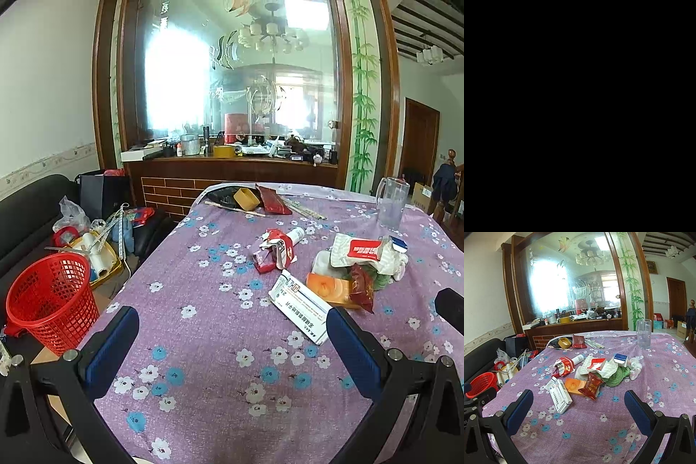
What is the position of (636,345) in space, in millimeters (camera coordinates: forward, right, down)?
(543, 310, -20)

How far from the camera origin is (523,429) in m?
0.200

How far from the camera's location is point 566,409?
247 millimetres

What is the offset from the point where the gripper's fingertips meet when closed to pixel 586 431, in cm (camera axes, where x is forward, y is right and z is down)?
(6.7, 1.7, 13.6)

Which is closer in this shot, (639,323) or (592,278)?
(639,323)

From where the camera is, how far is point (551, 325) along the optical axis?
1110 mm

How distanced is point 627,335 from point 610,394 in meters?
0.533

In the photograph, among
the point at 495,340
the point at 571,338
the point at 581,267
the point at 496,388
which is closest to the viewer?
the point at 496,388

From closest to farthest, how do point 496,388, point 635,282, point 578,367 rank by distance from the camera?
1. point 578,367
2. point 496,388
3. point 635,282

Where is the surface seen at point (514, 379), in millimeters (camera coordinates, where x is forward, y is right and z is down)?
(412, -294, 136)

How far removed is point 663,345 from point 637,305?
0.589 metres

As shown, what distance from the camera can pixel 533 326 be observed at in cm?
119.3

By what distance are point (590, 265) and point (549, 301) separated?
65.0 cm

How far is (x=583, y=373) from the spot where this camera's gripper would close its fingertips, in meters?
0.209

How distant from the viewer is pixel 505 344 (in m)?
1.169

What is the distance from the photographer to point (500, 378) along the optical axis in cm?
82.8

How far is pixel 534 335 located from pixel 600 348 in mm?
994

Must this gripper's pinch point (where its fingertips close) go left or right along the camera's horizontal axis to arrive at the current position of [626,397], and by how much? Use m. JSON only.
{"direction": "right", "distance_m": 0.051}

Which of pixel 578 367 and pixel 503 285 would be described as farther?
pixel 503 285

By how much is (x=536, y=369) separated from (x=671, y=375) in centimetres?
57.3

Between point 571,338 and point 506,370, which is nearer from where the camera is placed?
point 571,338

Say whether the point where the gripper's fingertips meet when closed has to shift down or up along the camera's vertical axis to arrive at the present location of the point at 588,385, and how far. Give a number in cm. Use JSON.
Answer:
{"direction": "down", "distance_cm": 4.5}

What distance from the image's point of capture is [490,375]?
43.2 centimetres

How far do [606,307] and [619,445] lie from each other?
105.7 cm

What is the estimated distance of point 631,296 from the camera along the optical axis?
0.899m

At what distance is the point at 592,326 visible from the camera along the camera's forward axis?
980 mm

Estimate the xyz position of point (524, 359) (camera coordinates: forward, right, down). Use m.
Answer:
(1.116, -0.621, 0.123)
